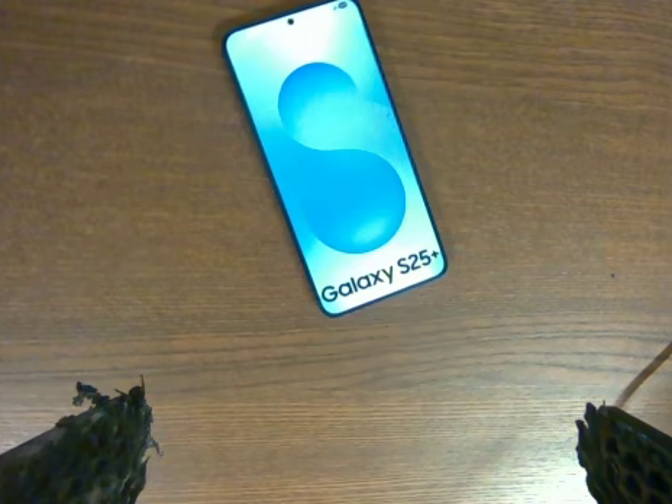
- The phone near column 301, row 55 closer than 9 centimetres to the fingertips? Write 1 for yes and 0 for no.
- 0
